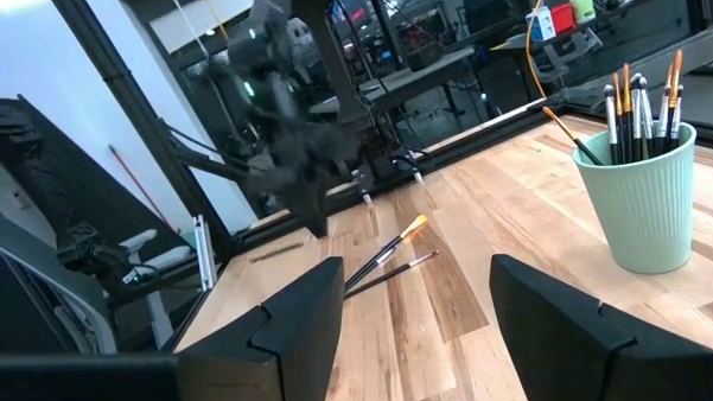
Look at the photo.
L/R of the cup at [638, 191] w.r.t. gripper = right
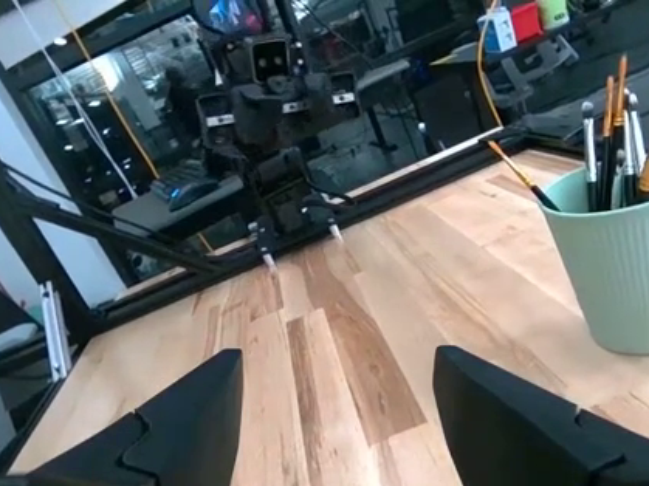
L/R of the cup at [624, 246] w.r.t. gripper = right
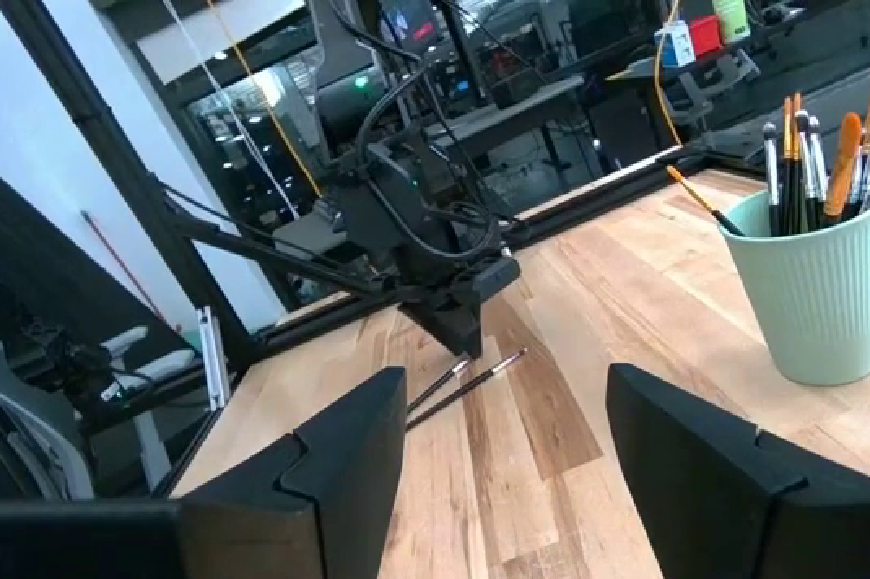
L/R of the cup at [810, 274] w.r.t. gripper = right
